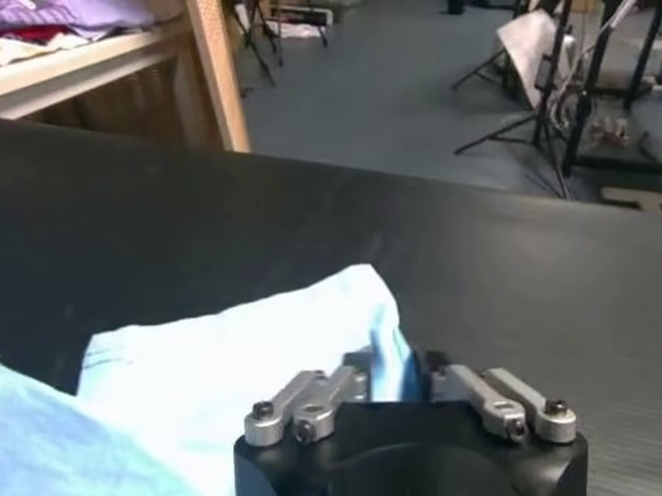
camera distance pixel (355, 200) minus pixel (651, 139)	-1.83 m
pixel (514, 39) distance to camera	2.53 m
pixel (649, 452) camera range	0.17 m
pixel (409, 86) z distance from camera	2.95 m
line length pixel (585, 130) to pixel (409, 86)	1.19 m
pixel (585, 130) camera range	2.20 m
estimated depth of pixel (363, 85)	3.00 m
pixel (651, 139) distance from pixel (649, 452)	2.62 m
